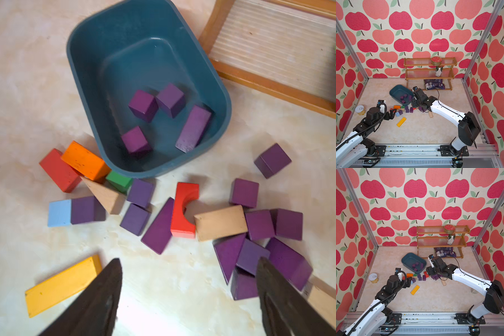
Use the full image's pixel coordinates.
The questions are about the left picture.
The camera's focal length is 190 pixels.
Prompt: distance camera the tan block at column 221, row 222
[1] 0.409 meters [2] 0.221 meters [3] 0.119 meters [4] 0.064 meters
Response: [2] 0.221 meters

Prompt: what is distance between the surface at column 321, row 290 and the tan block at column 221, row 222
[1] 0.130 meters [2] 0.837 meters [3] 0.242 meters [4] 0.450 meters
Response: [1] 0.130 meters

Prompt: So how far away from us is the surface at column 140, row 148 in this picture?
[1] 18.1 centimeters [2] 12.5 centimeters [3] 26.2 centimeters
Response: [3] 26.2 centimeters

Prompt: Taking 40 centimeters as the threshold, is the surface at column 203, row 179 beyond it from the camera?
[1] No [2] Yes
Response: [1] No

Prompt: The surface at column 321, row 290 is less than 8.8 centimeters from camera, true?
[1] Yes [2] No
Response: [2] No

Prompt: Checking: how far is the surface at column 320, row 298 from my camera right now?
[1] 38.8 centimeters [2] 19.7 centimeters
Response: [2] 19.7 centimeters

